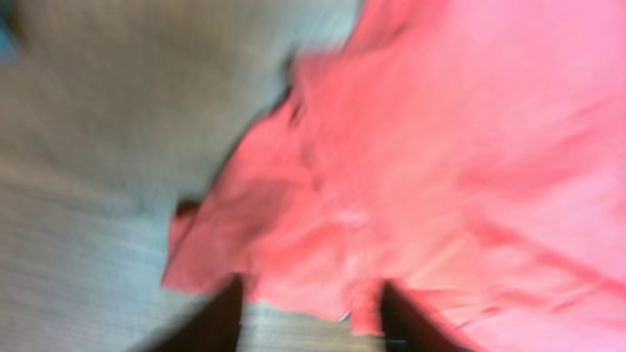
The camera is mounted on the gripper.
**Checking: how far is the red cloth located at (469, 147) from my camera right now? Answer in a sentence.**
The depth of the red cloth located at (469, 147) is 20.8 centimeters.

